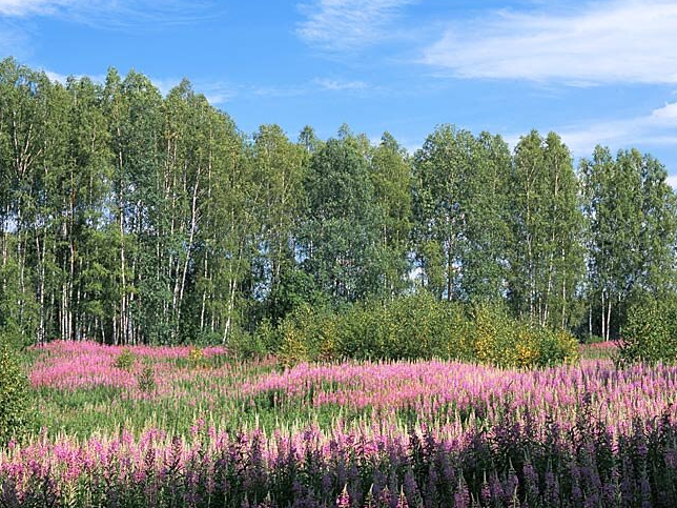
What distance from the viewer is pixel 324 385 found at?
13.8 meters

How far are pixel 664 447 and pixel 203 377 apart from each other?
14258mm

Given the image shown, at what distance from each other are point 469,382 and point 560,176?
122 feet

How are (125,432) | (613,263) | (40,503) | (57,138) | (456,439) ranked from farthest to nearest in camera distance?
(613,263) → (57,138) → (125,432) → (456,439) → (40,503)

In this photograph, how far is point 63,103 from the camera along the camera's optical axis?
3764 centimetres

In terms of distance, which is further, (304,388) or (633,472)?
(304,388)

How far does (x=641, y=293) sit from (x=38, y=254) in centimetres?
3178

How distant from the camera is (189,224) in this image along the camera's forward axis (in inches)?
1632

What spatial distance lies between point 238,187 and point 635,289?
23048 millimetres

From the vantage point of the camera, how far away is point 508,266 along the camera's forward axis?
44680 mm

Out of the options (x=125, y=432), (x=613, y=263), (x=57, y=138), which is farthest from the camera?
(x=613, y=263)

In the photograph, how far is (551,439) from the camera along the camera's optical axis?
639 cm

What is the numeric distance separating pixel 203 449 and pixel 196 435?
4.77 ft

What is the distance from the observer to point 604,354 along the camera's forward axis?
94.1 feet

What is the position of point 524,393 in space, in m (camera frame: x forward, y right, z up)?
(10.48, 2.39, -1.80)

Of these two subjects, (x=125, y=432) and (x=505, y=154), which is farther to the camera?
(x=505, y=154)

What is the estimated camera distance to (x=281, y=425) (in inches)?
405

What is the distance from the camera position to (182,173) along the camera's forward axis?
130 feet

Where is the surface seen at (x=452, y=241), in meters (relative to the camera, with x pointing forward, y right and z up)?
(44.27, 6.19, 0.68)

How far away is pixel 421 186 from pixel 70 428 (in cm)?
3554

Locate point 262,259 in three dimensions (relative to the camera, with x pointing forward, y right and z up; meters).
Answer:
(43.80, -4.02, -0.28)

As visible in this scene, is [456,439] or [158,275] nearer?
[456,439]

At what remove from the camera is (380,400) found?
11.8 metres
